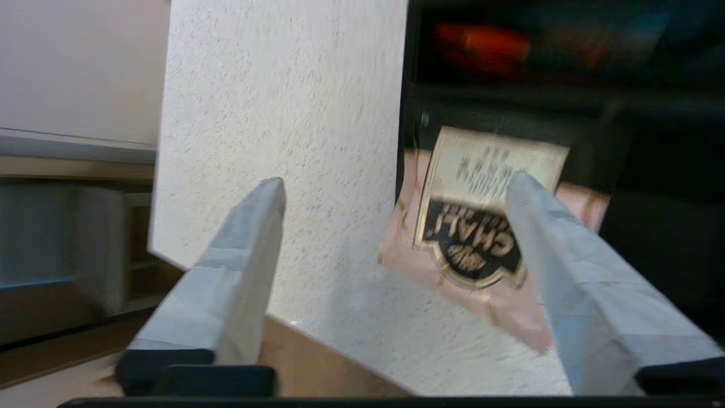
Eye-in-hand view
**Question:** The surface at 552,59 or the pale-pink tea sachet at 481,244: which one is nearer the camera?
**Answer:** surface at 552,59

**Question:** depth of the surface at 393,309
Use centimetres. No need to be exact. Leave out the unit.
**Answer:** 27

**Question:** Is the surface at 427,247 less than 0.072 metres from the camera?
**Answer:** No.

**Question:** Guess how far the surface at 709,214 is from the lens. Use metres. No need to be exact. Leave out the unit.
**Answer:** 0.17

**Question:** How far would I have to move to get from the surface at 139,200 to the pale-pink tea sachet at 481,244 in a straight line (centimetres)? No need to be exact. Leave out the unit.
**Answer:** 145

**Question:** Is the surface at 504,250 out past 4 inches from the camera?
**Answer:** Yes.

